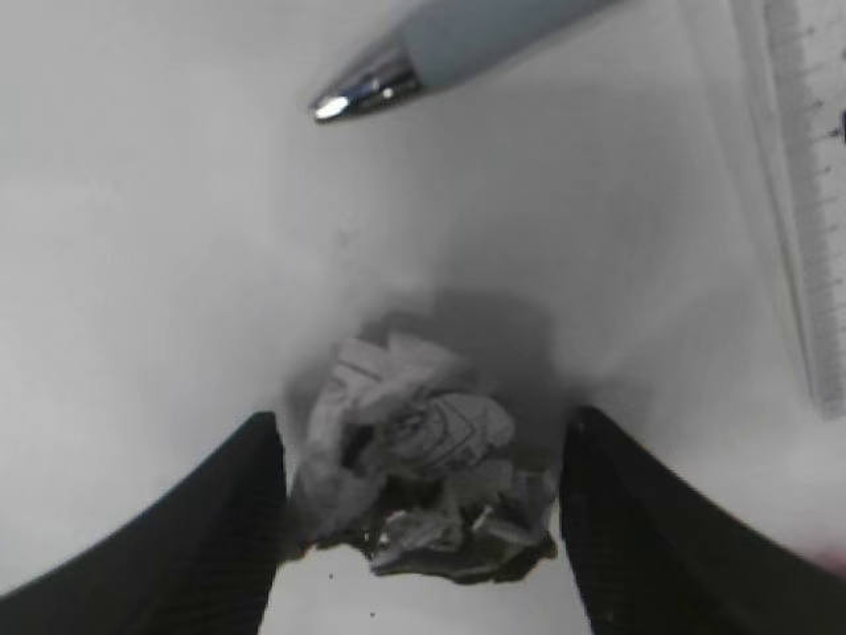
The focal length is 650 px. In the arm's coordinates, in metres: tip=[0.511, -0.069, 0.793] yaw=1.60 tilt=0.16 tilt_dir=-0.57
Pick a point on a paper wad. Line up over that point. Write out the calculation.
Paper wad: at (421, 478)
Where the gripper would land: (419, 428)
Gap right in the picture ≈ 0.001 m
Gap up in the picture ≈ 0.006 m, after correcting for the viewing angle (in raw pixels, the point is below the landing spot)
Picture right, in the arm's axes = (cos(yaw), sin(yaw)) = (cos(1.60), sin(1.60)) = (-0.029, 1.000)
Picture up, in the arm's axes = (-sin(yaw), cos(yaw)) = (-1.000, -0.029)
Move = gap right * picture right + gap up * picture up = 0.001 * (-0.029, 1.000) + 0.006 * (-1.000, -0.029) = (-0.006, 0.001) m
New position = tip + move = (0.511, -0.069) + (-0.006, 0.001) = (0.505, -0.068) m
Length of the move = sqrt((-0.006)^2 + 0.001^2) = 0.006 m
Lined up before moving (within 0.02 m)? 0.006 < 0.02, so yes
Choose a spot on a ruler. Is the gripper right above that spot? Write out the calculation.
Ruler: at (807, 199)
Where the gripper would land: (419, 428)
Gap right in the picture ≈ 0.056 m
Gap up in the picture ≈ 0.047 m
Picture right, in the arm's axes = (cos(yaw), sin(yaw)) = (cos(1.60), sin(1.60)) = (-0.029, 1.000)
Picture up, in the arm's axes = (-sin(yaw), cos(yaw)) = (-1.000, -0.029)
Move = gap right * picture right + gap up * picture up = 0.056 * (-0.029, 1.000) + 0.047 * (-1.000, -0.029) = (-0.049, 0.055) m
New position = tip + move = (0.511, -0.069) + (-0.049, 0.055) = (0.462, -0.014) m
Length of the move = sqrt((-0.049)^2 + 0.055^2) = 0.074 m
Lined up (within 0.02 m)? 0.074 >= 0.02, so no
